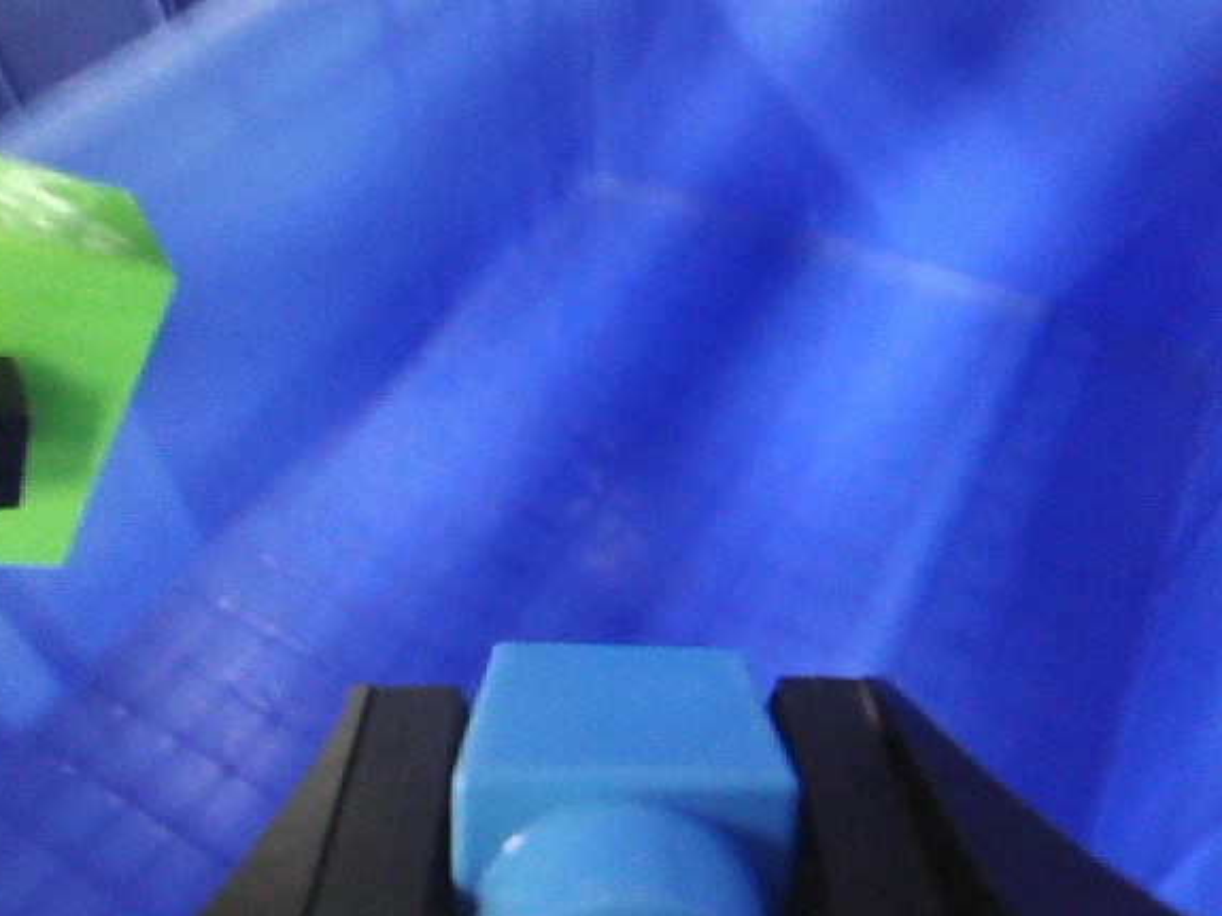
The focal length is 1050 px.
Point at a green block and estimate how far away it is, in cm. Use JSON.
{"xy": [41, 372], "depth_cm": 17.8}
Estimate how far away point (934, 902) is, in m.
0.08
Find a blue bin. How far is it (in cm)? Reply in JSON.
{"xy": [636, 426], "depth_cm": 41.9}
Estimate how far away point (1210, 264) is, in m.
0.40
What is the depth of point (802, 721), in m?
0.10
